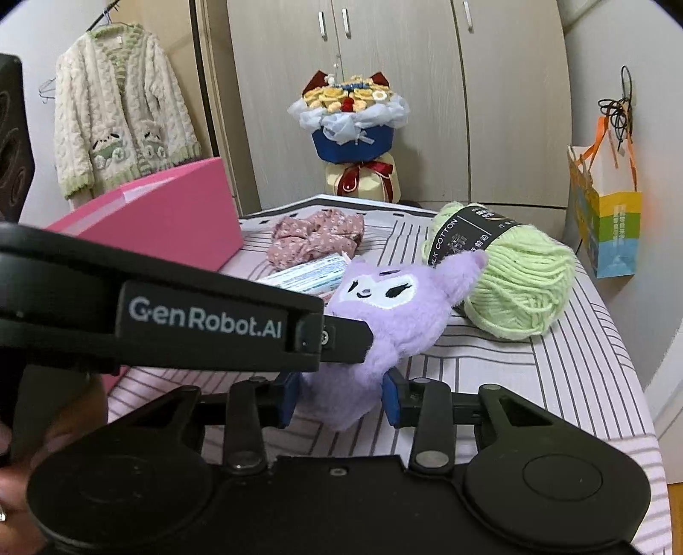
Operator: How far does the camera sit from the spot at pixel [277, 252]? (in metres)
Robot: 0.296 metres.
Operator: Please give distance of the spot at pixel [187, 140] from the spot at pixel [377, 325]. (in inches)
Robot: 46.8 inches.
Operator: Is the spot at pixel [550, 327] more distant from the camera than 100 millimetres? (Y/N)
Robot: Y.
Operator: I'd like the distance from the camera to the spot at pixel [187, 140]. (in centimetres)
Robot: 98.9 centimetres.
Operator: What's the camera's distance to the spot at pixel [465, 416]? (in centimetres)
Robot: 8.8 centimetres.
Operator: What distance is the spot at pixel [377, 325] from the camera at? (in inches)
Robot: 5.4 inches.
